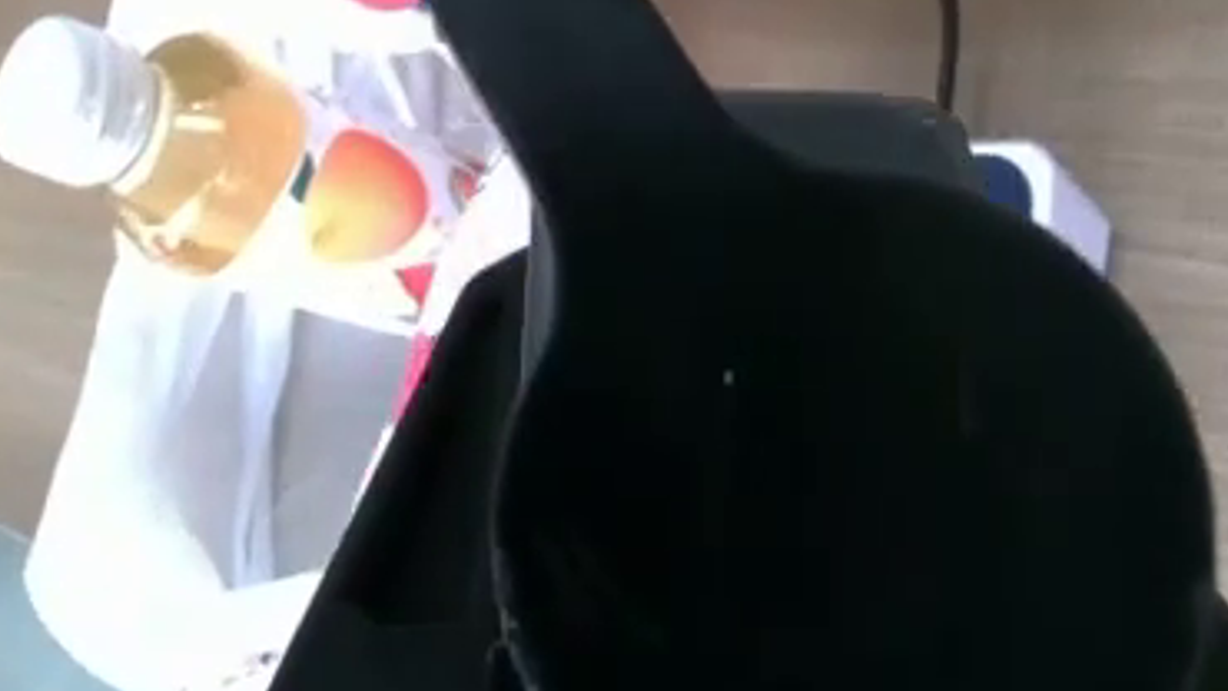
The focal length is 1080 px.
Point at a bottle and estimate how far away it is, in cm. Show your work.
Location: (237, 167)
Edges: (155, 261), (265, 71)
Apparent span = √((265 − 155)² + (261 − 71)²) = 220 px
Real span ≈ 6.2 cm
Depth = focal length × real span / apparent span = 1080 × 6.2 / 220 = 30.4 cm
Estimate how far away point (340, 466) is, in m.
0.429
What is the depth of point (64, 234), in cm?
58.5
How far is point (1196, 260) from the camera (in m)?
0.281
